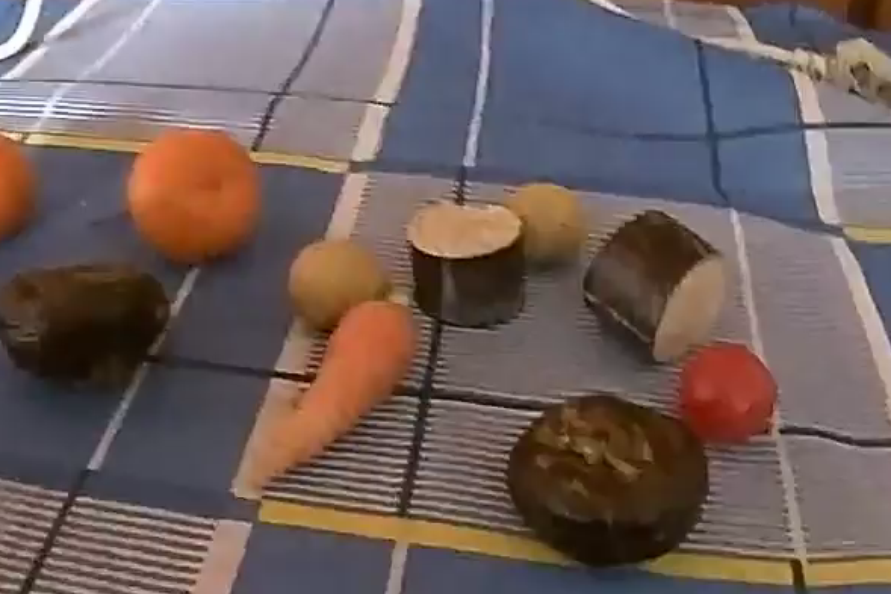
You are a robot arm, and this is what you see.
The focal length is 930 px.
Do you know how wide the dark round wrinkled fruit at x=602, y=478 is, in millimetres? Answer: 44 mm
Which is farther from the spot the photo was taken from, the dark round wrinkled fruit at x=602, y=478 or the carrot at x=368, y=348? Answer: the carrot
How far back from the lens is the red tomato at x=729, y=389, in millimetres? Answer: 222 mm
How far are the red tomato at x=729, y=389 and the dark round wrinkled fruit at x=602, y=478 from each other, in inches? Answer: 2.0 in
